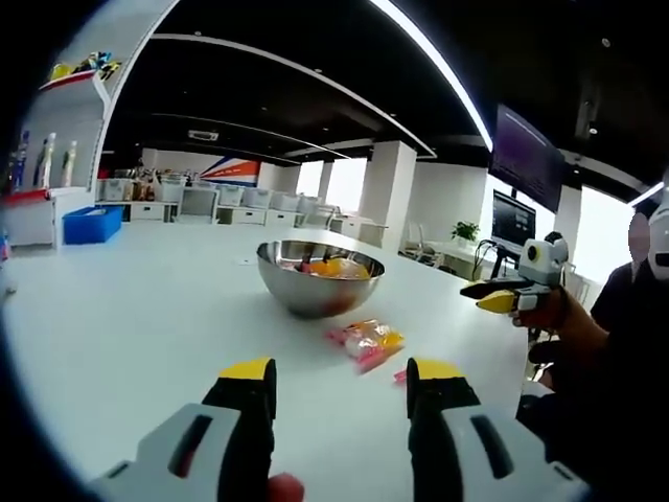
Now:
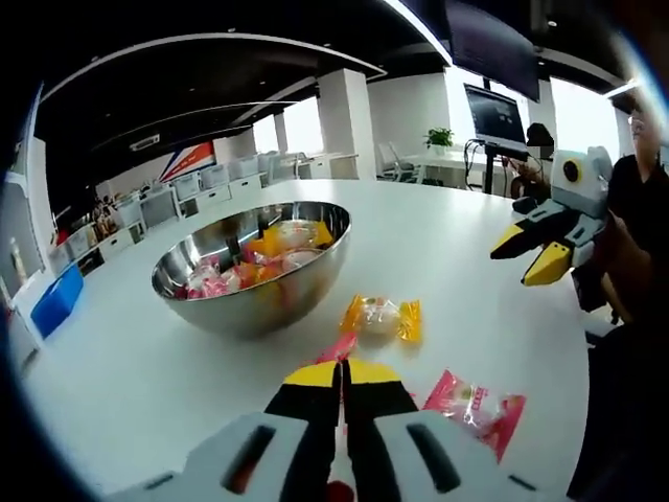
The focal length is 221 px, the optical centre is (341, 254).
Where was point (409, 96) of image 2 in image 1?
[450, 184]
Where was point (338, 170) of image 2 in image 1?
[365, 235]
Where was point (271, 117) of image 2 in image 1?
[320, 163]
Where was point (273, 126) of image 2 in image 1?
[320, 172]
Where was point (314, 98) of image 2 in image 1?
[364, 160]
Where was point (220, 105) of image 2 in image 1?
[281, 133]
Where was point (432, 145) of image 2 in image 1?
[457, 236]
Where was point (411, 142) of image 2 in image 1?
[439, 229]
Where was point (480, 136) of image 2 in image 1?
[494, 238]
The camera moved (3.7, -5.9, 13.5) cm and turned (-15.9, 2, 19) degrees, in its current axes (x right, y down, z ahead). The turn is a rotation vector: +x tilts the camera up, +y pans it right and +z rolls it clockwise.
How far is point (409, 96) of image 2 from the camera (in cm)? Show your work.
In image 1: (450, 184)
Lens distortion: too large to triangulate
Depth ≈ 367.1 cm
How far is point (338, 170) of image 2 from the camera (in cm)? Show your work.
In image 1: (365, 235)
Lens distortion: small
Without the rotation = (365, 235) rotated by (15.9, -2, -19) degrees = (340, 165)
Shift in y = 165 - 170 = -5 px, too small to triangulate
Depth ≈ 395.3 cm
